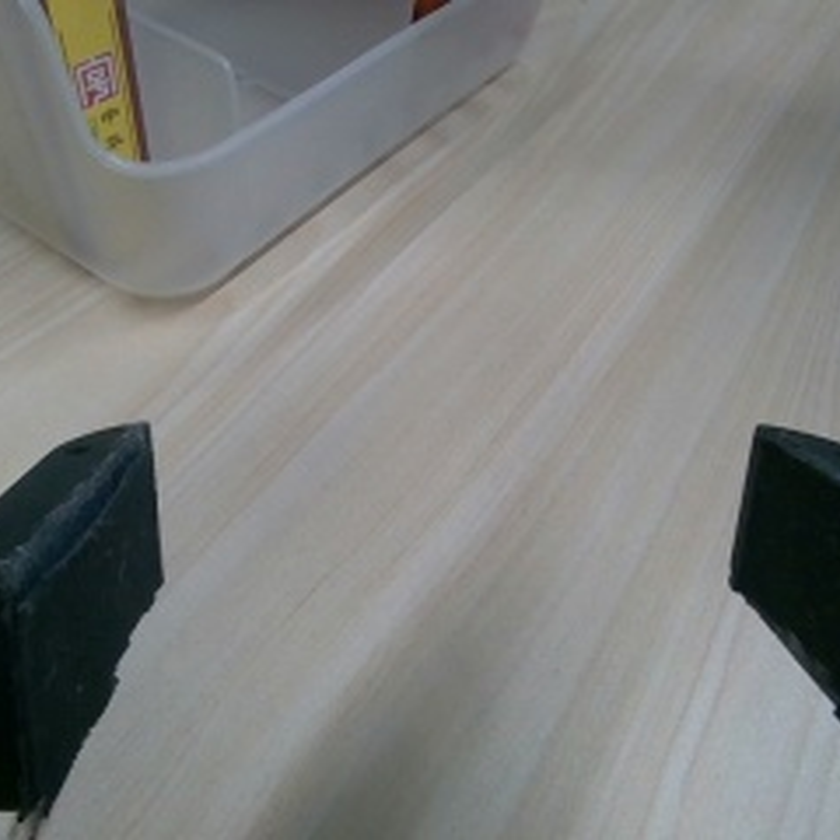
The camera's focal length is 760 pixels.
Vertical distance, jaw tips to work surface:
6.2 cm
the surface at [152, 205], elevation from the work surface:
4.1 cm
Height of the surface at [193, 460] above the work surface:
0.0 cm
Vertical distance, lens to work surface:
15.4 cm
